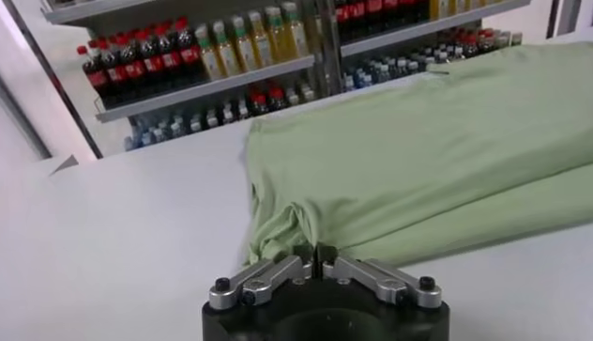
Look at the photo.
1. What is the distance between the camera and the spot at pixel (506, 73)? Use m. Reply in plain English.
The z-distance from the camera to the spot at pixel (506, 73) is 0.45 m.
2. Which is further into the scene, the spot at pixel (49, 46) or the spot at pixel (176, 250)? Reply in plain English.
Between the spot at pixel (49, 46) and the spot at pixel (176, 250), the object deeper in the scene is the spot at pixel (49, 46).
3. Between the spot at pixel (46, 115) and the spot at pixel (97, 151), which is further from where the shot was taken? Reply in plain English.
For the spot at pixel (97, 151) versus the spot at pixel (46, 115), the deeper object is the spot at pixel (46, 115).
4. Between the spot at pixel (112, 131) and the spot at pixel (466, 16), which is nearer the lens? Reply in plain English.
Of the spot at pixel (112, 131) and the spot at pixel (466, 16), the one nearer the lens is the spot at pixel (466, 16).
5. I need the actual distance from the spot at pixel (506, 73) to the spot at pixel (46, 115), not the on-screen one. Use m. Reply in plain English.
Going straight from the spot at pixel (506, 73) to the spot at pixel (46, 115) covers 2.26 m.
